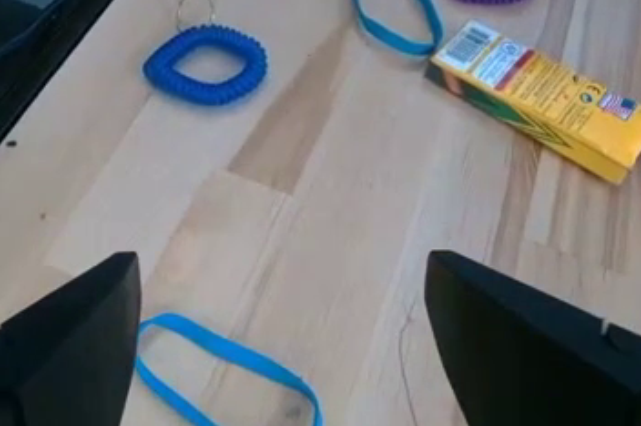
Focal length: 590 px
[request] Someone facing the camera is told to glance toward the blue coil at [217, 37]. With 12 o'clock straight ahead, should they glance nearer 9 o'clock or 3 o'clock? Answer in JSON.
[reply] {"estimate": "3 o'clock"}
[request] Which side of the frame, left or right, holds the blue coil? Answer in JSON.
[reply] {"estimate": "left"}
